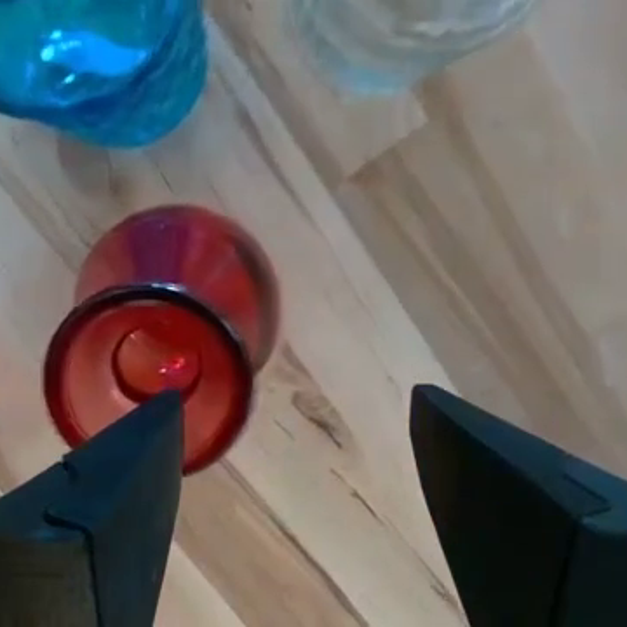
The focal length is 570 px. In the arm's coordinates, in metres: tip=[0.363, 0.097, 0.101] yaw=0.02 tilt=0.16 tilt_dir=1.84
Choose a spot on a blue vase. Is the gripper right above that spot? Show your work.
Blue vase: pixel (89, 67)
Where the gripper would land: (286, 302)
Error right in the image ≈ -0.045 m
Error up in the image ≈ 0.067 m
Image right, in the arm's axes = (cos(yaw), sin(yaw)) = (cos(0.02), sin(0.02)) = (1.000, 0.020)
Image up, in the arm's axes = (-sin(yaw), cos(yaw)) = (-0.020, 1.000)
Move = error right × image right + error up × image up = -0.045 × (1.000, 0.020) + 0.067 × (-0.020, 1.000) = (-0.046, 0.066) m
Goal = tip + move = (0.363, 0.097) + (-0.046, 0.066) = (0.317, 0.163) m
Length of the move = √((-0.046)² + 0.066²) = 0.080 m
Lined up (within 0.02 m)? 0.080 ≥ 0.02, so no
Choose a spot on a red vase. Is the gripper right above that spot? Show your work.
Red vase: pixel (168, 328)
Where the gripper would land: (286, 302)
Error right in the image ≈ -0.028 m
Error up in the image ≈ 0.014 m (as if seen from straight overhead; perspective puts the point's pixel below the landing spot)
Image right, in the arm's axes = (cos(yaw), sin(yaw)) = (cos(0.02), sin(0.02)) = (1.000, 0.020)
Image up, in the arm's axes = (-sin(yaw), cos(yaw)) = (-0.020, 1.000)
Move = error right × image right + error up × image up = -0.028 × (1.000, 0.020) + 0.014 × (-0.020, 1.000) = (-0.028, 0.013) m
Goal = tip + move = (0.363, 0.097) + (-0.028, 0.013) = (0.335, 0.110) m
Length of the move = √((-0.028)² + 0.013²) = 0.031 m
Lined up (within 0.02 m)? 0.031 ≥ 0.02, so no
